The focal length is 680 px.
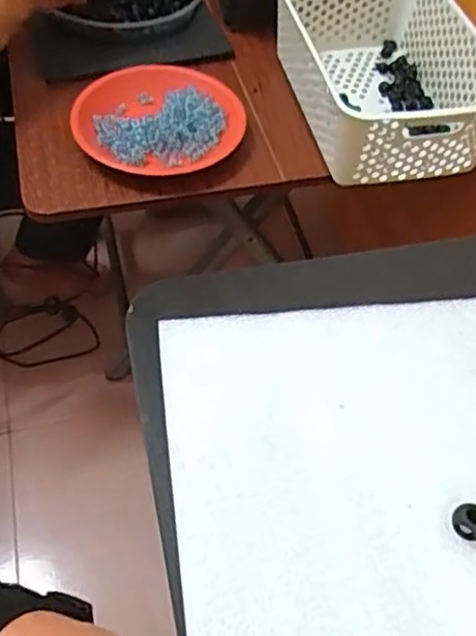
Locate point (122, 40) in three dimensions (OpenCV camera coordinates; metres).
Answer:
(-0.153, -0.366, 0.881)

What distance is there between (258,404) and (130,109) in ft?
1.90

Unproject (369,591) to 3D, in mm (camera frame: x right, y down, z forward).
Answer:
(57, 117, 300)

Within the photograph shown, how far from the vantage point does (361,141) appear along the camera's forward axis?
2.289 feet

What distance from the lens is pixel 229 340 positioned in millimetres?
373

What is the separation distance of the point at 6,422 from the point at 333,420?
3.101 feet

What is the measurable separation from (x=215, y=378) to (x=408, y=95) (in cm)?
66.4

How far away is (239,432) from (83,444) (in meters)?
0.86

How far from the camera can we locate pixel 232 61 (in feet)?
2.95

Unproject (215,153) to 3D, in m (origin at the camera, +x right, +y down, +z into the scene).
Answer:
(-0.025, -0.187, 0.767)

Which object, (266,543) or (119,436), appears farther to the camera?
(119,436)

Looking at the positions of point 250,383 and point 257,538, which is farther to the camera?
point 250,383

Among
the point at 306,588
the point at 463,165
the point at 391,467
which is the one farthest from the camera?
the point at 463,165

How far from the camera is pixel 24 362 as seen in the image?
1.22 meters

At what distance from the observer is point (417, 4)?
89.0cm

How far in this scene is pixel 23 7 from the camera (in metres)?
0.81

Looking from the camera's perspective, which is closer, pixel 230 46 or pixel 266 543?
pixel 266 543

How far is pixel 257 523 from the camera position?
1.030 ft

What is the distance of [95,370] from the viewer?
1.23 m

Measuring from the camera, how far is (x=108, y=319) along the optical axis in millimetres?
1230

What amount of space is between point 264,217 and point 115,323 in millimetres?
384

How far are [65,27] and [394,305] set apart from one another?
2.147 feet

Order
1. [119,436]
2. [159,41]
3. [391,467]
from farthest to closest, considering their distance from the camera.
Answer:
1. [119,436]
2. [159,41]
3. [391,467]
